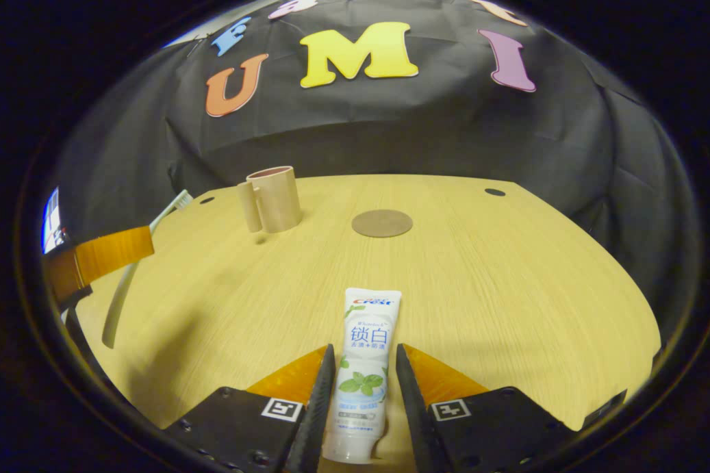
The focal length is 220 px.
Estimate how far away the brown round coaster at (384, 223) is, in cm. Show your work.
True span ≈ 9.4 cm
Edge pixels: (352, 223), (412, 223)
Span in pixels = 412 − 352 = 60 px
Distance from the camera = focal length × true span / span in pixels = 220 × 9.4 / 60 = 34.5 cm
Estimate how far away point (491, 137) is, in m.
0.46
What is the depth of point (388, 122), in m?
0.50
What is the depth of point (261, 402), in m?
0.06
